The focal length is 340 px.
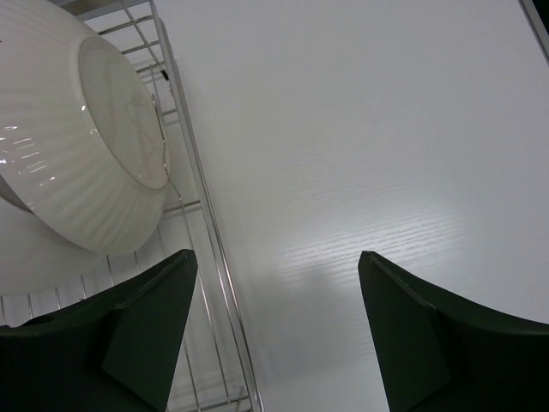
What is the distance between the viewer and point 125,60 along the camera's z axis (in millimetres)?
286

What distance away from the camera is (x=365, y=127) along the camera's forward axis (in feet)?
1.202

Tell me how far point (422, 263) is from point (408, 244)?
2.3 cm

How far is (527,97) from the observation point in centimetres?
35.7

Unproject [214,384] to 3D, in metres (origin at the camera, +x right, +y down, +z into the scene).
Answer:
(-0.064, 0.171, 0.329)

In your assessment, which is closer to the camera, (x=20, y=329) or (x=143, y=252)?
(x=20, y=329)

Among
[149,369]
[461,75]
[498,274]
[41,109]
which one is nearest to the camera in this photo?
[149,369]

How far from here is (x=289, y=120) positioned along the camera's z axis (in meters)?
0.376

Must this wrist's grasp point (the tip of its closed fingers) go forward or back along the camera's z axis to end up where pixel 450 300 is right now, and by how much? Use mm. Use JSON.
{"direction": "back", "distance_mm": 61}

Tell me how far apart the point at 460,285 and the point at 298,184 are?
0.188m

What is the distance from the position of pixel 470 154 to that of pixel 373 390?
25.6 centimetres

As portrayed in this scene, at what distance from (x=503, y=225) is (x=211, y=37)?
1.270ft

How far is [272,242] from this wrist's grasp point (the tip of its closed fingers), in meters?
0.202

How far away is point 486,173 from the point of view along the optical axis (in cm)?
34.5

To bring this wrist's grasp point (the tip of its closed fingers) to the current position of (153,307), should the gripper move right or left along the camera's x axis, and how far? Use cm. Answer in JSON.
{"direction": "left", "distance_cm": 3.6}

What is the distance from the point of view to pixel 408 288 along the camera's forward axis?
9.7 centimetres

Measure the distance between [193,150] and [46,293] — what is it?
222 millimetres

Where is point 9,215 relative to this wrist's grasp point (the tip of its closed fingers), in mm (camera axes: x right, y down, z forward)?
(-152, -18, 42)

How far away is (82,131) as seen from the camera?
210mm

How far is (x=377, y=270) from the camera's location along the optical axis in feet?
0.401

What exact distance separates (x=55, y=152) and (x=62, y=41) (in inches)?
3.07

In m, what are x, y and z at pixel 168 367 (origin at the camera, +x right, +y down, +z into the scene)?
(-0.039, 0.054, 0.115)

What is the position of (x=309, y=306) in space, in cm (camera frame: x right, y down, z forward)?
(2.8, 9.6, 33.4)

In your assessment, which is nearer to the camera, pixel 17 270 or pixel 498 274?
pixel 17 270

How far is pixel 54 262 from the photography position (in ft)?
0.733

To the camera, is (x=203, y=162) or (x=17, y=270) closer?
(x=17, y=270)

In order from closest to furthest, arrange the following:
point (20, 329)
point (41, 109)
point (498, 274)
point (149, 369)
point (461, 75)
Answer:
point (20, 329)
point (149, 369)
point (41, 109)
point (498, 274)
point (461, 75)
